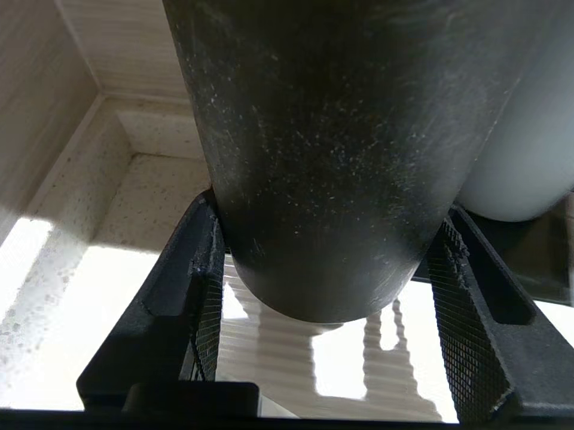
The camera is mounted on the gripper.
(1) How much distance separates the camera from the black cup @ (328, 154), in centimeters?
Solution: 6.9 centimeters
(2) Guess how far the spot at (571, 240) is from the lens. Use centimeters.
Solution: 17.0 centimeters
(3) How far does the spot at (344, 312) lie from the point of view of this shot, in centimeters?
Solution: 12.0 centimeters
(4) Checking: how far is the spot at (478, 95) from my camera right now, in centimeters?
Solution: 6.3 centimeters
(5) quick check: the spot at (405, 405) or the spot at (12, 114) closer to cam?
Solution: the spot at (405, 405)
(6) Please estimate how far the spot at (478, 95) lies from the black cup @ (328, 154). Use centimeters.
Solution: 2.6 centimeters
